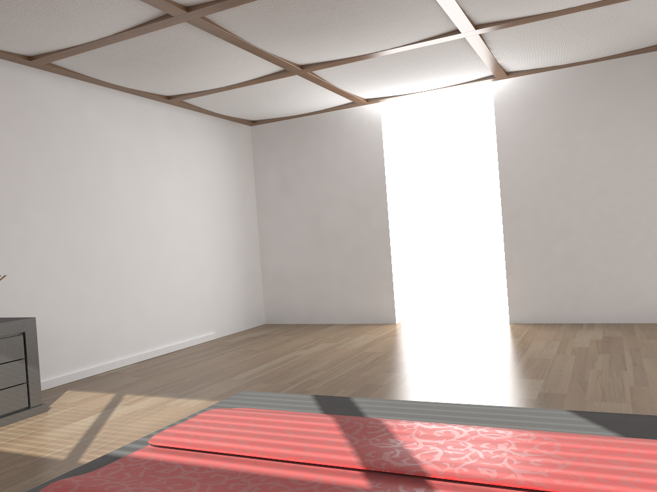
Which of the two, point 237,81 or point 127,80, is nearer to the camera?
point 127,80

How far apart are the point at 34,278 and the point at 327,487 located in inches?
141

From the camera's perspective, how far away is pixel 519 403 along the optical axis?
3.07 m

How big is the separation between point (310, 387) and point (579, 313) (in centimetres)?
304

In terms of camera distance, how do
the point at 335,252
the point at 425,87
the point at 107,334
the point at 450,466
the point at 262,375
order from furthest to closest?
the point at 335,252 → the point at 425,87 → the point at 107,334 → the point at 262,375 → the point at 450,466

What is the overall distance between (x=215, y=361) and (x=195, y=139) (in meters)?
2.46

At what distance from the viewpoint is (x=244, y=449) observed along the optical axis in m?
1.66

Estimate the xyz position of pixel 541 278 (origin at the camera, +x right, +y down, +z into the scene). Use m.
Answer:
(2.09, 0.32, 5.57)

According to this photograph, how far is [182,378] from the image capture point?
4296 millimetres

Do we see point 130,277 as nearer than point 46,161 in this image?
No

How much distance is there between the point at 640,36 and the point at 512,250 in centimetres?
219

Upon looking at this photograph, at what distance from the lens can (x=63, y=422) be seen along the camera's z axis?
3346 mm

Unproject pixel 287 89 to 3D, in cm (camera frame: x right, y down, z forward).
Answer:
(-37, -141, 513)

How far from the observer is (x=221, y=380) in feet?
13.6

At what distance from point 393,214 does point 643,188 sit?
246 centimetres

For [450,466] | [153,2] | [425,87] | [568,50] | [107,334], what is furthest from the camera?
[425,87]

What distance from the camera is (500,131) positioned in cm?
569

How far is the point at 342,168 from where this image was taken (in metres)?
6.46

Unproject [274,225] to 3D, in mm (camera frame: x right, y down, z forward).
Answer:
(-656, -252, 6886)

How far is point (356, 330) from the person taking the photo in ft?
19.5

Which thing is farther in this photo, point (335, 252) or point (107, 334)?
point (335, 252)

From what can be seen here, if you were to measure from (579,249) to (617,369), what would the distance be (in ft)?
6.57

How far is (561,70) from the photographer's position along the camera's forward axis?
5419mm
